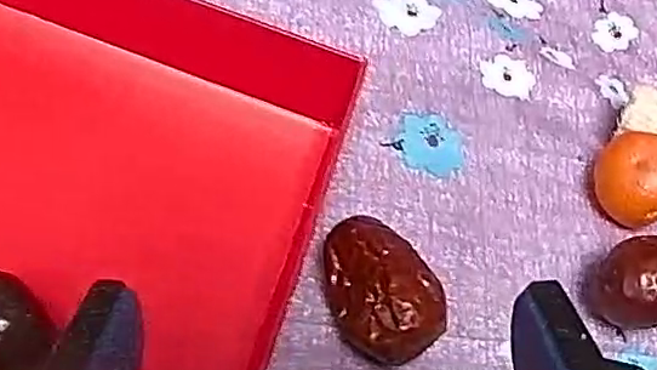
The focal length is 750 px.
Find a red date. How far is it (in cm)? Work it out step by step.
Position in the image: (384, 286)
Edge pixels: (333, 324), (420, 257)
Apparent size = sqrt((420 - 333)^2 + (324 - 257)^2) = 110 px
True size ≈ 3.0 cm
Depth = focal length * true size / apparent size = 750 * 3.0 / 110 = 20.5 cm
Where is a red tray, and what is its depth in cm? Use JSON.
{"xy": [39, 11], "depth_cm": 25.2}
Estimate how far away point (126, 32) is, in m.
0.248
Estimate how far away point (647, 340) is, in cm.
21.9
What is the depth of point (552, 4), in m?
0.332
